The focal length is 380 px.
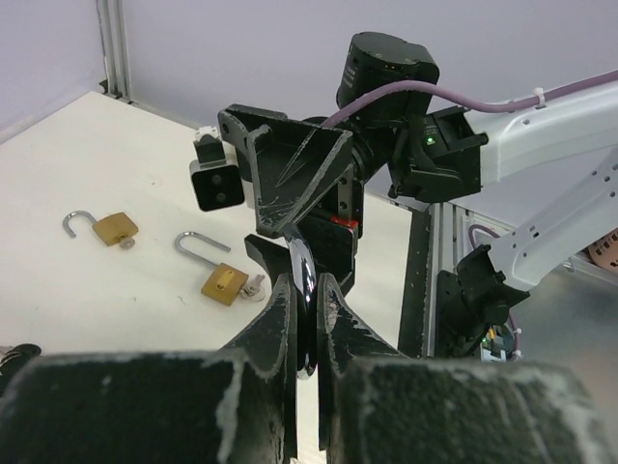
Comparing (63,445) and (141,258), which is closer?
(63,445)

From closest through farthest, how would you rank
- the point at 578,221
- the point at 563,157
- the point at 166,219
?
the point at 563,157 → the point at 578,221 → the point at 166,219

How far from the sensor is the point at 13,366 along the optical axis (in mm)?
384

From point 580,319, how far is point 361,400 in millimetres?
817

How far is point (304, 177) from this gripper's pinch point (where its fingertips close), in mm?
82

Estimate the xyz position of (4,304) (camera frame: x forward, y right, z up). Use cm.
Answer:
(44.2, -36.9, -8.7)

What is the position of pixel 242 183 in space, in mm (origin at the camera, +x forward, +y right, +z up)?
(313, -60, 40)

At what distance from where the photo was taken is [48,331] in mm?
436

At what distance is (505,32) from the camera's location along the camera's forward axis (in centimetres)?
57.9

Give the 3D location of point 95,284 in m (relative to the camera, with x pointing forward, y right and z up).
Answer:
(0.488, -0.287, -0.070)

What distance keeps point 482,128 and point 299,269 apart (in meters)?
0.256

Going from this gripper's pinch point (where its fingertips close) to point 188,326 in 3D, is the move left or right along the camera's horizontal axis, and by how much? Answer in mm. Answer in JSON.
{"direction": "left", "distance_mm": 161}

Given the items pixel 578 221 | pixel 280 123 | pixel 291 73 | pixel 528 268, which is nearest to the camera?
pixel 280 123

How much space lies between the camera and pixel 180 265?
0.542 meters

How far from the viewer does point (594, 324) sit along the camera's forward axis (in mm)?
680

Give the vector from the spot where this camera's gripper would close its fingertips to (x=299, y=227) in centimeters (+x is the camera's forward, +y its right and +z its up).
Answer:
(13.8, -0.9, 2.2)

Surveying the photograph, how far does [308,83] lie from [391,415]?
0.745 meters

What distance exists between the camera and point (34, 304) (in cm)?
45.1

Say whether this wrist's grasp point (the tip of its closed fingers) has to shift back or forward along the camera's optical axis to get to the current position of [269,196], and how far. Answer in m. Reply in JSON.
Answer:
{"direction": "forward", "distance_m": 0.052}

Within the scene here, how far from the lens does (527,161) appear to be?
323 millimetres

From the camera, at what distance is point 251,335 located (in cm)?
8.5

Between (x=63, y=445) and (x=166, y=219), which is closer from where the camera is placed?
(x=63, y=445)

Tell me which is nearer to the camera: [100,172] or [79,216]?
[79,216]

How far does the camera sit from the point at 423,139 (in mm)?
311

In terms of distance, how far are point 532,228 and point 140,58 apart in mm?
783

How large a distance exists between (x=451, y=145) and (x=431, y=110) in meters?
0.413

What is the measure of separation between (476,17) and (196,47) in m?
0.502
